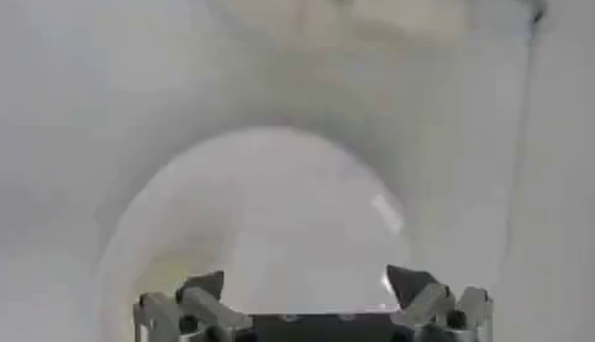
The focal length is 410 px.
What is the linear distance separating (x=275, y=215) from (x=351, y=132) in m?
0.125

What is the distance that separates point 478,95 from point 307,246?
0.291m

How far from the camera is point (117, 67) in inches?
14.49

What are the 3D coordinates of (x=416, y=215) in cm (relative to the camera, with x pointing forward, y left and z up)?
(47.8, -13.9, -5.2)

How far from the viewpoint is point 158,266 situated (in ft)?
1.193

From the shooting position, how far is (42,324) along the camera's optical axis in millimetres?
341

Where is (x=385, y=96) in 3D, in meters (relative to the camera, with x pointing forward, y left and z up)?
(0.468, -0.100, 0.084)

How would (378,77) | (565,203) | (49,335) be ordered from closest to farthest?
(49,335) < (378,77) < (565,203)

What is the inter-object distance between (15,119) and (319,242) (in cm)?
29.7

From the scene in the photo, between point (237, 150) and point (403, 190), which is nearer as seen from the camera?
point (237, 150)

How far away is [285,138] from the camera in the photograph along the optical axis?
396mm

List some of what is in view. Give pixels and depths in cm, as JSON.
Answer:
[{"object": "plate", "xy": [263, 209], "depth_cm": 40.2}]

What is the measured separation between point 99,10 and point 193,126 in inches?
5.11

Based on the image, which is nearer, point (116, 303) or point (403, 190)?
point (116, 303)

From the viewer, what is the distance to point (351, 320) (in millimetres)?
135

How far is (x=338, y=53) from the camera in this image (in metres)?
0.448

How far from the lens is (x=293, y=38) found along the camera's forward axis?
428mm

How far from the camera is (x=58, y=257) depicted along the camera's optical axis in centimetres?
34.7
